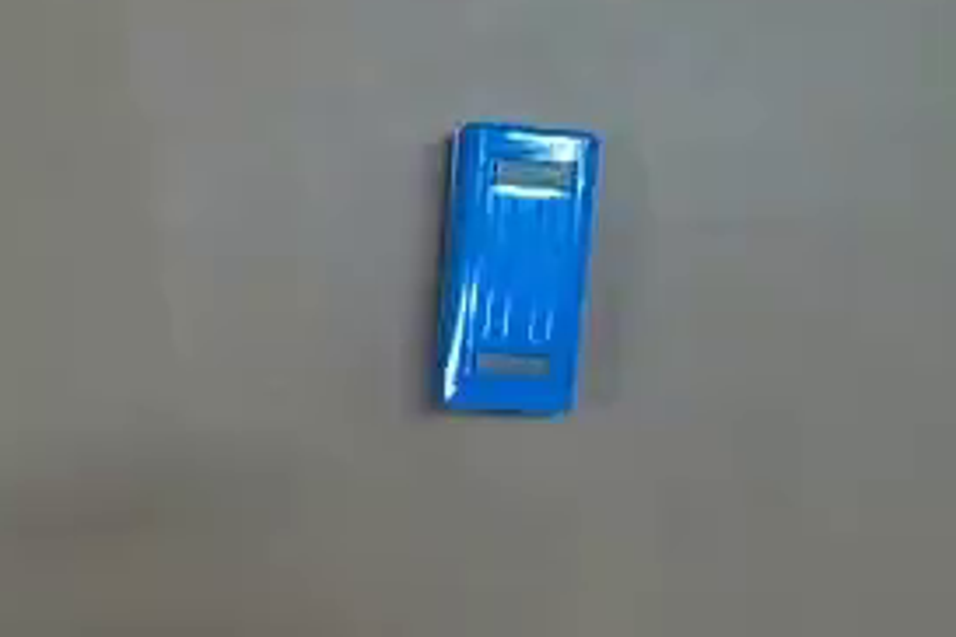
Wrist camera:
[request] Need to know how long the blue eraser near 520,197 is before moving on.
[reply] about 10.7 centimeters
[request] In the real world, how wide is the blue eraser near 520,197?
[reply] about 5.4 centimeters
